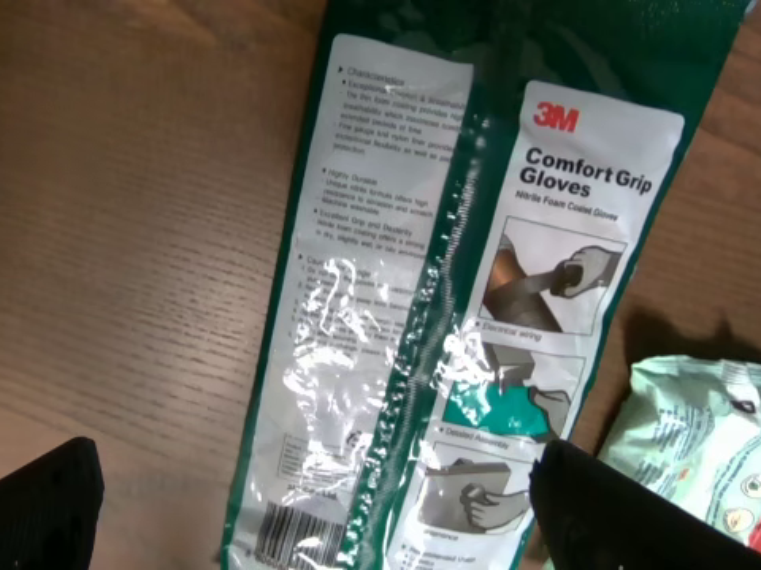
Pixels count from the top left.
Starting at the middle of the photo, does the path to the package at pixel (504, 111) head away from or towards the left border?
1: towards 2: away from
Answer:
2: away from
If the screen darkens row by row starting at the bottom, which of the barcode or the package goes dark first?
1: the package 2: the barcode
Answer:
2: the barcode
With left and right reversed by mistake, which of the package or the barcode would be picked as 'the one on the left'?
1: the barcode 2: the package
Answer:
2: the package
